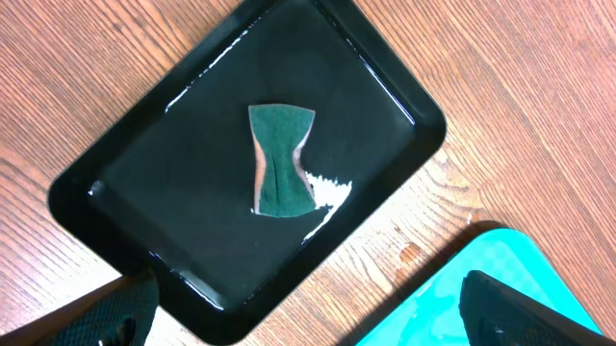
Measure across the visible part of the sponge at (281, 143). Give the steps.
Physical span ~ 9.2 cm
Edges: (281, 104), (283, 216)
Apparent span = sqrt((283 - 281)**2 + (216 - 104)**2) = 112 px
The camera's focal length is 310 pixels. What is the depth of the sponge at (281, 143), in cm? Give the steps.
Depth = focal length * physical span / apparent span = 310 * 9.2 / 112 = 25.5 cm
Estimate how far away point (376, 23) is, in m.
0.281
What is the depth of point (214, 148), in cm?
27.1
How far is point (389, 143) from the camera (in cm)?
29.3
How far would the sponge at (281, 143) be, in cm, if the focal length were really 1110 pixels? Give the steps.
Depth = focal length * physical span / apparent span = 1110 * 9.2 / 112 = 91.2 cm
